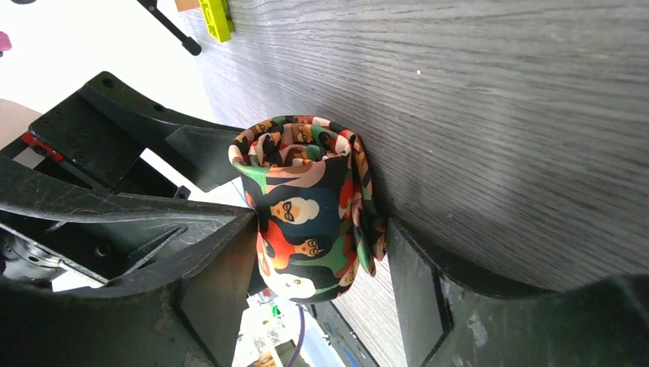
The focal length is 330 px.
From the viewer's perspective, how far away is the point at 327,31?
138 mm

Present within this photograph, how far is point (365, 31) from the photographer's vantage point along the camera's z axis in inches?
4.54

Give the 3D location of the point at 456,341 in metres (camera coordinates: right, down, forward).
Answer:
(0.028, 0.034, 0.072)

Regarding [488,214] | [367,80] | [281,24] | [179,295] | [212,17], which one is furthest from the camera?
[212,17]

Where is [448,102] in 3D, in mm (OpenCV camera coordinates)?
(35, -24, 95)

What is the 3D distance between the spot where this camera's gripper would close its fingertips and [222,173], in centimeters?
10.3

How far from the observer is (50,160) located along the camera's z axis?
0.174 meters

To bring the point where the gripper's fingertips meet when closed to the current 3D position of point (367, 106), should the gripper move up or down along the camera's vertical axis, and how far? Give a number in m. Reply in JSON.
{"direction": "up", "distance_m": 0.048}

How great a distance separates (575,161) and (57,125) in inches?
9.06

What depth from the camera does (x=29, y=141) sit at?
0.172m

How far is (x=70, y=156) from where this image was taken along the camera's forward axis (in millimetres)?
178

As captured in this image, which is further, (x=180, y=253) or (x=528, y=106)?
(x=180, y=253)

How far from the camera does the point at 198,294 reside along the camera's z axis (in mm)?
85

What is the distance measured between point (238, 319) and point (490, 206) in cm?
9.6

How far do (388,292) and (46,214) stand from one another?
0.573 ft

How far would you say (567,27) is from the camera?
62 mm

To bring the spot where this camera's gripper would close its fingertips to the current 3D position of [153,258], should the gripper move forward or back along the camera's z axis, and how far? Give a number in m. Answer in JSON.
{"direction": "forward", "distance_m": 0.024}

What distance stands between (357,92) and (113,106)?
15.2 cm

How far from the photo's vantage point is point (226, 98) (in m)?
0.394

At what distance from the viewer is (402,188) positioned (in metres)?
0.135

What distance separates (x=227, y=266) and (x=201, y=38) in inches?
14.02

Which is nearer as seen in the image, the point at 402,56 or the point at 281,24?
the point at 402,56

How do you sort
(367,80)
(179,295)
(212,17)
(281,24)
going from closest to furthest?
(179,295) < (367,80) < (281,24) < (212,17)

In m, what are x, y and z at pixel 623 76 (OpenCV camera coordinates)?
(0.052, -0.019, 0.057)

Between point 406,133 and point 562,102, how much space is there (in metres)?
0.054

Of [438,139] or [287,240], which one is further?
[287,240]

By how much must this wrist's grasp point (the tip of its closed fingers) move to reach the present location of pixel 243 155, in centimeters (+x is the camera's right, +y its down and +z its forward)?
(-3.6, -3.0, 0.6)
